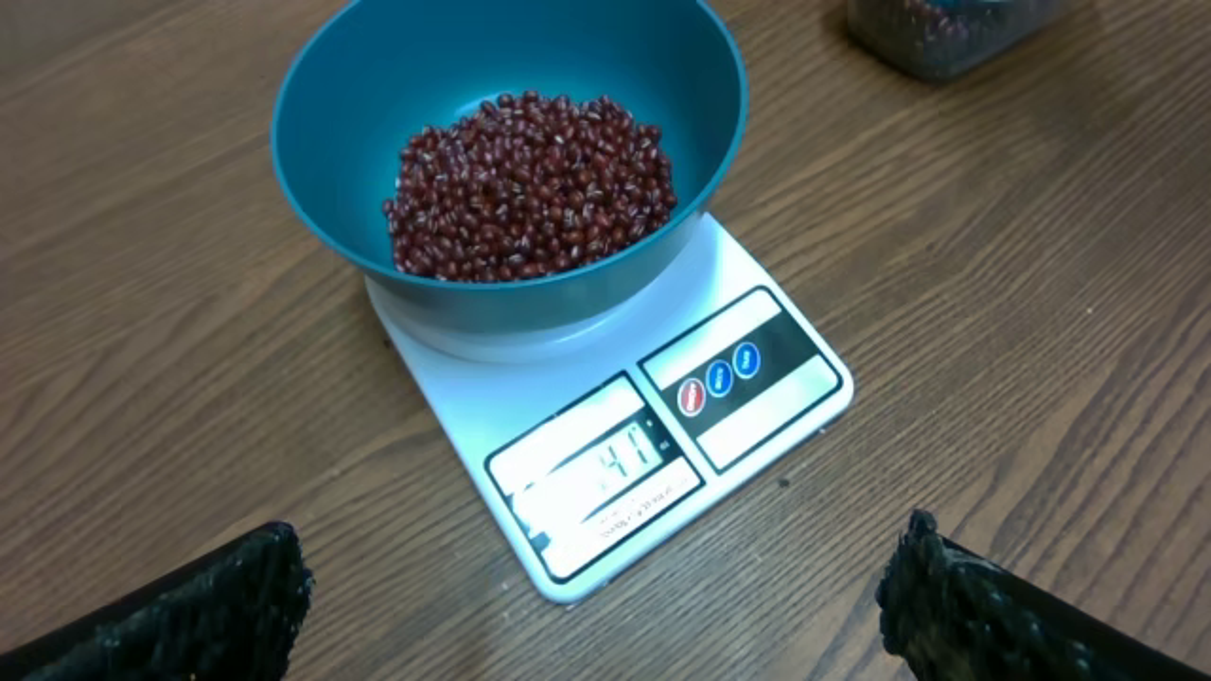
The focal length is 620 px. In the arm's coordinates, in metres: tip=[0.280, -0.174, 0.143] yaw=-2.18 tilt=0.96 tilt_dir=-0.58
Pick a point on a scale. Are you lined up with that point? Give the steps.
Scale: at (615, 415)
Going straight down, the gripper lands at: (621, 630)
Offset right in the image ≈ -0.001 m
Offset up in the image ≈ 0.077 m
Image right, in the arm's axes = (cos(yaw), sin(yaw)) = (cos(-2.18), sin(-2.18)) = (-0.572, -0.820)
Image up, in the arm's axes = (-sin(yaw), cos(yaw)) = (0.820, -0.572)
Move = offset right * image right + offset up * image up = -0.001 * (-0.572, -0.820) + 0.077 * (0.820, -0.572) = (0.064, -0.043) m
Goal = tip + move = (0.280, -0.174) + (0.064, -0.043) = (0.344, -0.217) m
Length of the move = sqrt(0.064^2 + (-0.043)^2) = 0.077 m
Lined up (within 0.02 m)? 0.077 >= 0.02, so no
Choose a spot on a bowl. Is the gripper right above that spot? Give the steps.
Bowl: at (402, 65)
Going straight down, the gripper lands at: (621, 630)
Offset right in the image ≈ -0.092 m
Offset up in the image ≈ 0.215 m
Image right, in the arm's axes = (cos(yaw), sin(yaw)) = (cos(-2.18), sin(-2.18)) = (-0.572, -0.820)
Image up, in the arm's axes = (-sin(yaw), cos(yaw)) = (0.820, -0.572)
Move = offset right * image right + offset up * image up = -0.092 * (-0.572, -0.820) + 0.215 * (0.820, -0.572) = (0.229, -0.048) m
Goal = tip + move = (0.280, -0.174) + (0.229, -0.048) = (0.509, -0.222) m
Length of the move = sqrt(0.229^2 + (-0.048)^2) = 0.234 m
Lined up (within 0.02 m)? 0.234 >= 0.02, so no
